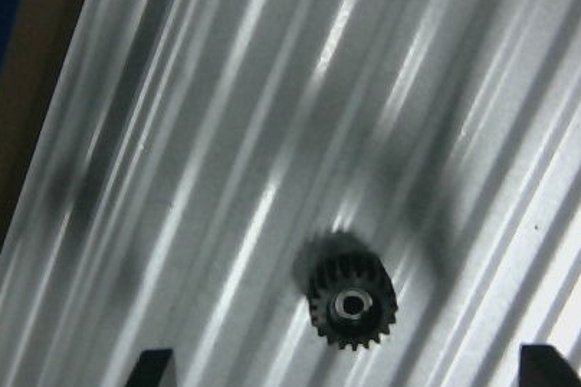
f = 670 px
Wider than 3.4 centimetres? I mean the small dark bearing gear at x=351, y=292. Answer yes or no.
no
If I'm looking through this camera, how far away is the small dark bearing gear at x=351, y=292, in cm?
16.2 centimetres
